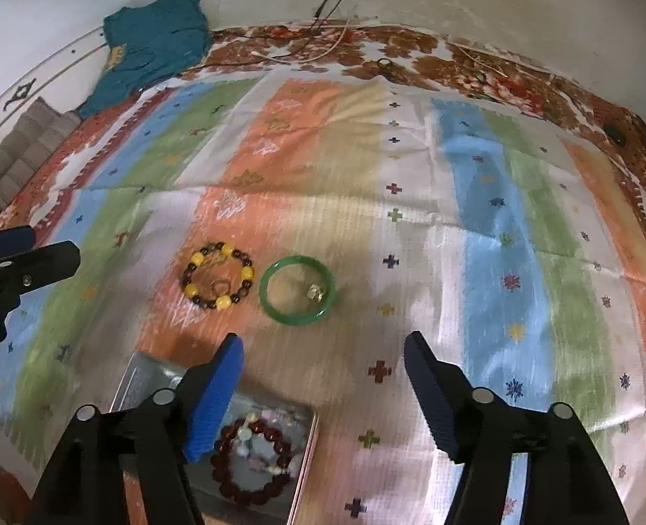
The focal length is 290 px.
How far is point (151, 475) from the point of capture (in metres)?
0.04

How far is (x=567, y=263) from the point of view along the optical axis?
11.57 inches

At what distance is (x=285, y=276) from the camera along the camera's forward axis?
0.29 m

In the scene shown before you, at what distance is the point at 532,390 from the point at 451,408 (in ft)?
0.78

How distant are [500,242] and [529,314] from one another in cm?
9.4

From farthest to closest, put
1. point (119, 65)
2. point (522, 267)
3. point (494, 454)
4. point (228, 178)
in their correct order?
point (119, 65) → point (228, 178) → point (522, 267) → point (494, 454)

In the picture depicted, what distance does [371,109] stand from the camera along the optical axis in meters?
0.47

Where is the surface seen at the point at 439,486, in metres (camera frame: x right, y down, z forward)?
(0.091, 0.175, 0.168)

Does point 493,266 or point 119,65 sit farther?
point 119,65

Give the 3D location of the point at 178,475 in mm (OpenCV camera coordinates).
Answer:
(-32, 47, 47)

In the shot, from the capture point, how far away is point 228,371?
0.10m

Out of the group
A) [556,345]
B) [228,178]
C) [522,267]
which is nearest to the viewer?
[556,345]

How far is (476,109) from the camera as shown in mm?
512

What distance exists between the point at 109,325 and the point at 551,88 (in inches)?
44.50

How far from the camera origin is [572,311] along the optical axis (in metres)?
0.26

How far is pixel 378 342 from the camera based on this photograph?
0.25 metres

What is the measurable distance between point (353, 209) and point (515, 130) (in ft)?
1.51

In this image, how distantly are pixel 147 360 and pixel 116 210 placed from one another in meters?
0.27

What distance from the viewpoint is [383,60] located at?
24.43 inches

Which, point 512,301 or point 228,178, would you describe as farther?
point 228,178

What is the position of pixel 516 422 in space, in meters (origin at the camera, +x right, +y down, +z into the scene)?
(0.054, 0.045, 0.060)

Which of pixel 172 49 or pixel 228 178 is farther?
pixel 172 49

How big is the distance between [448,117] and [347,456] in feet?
1.83
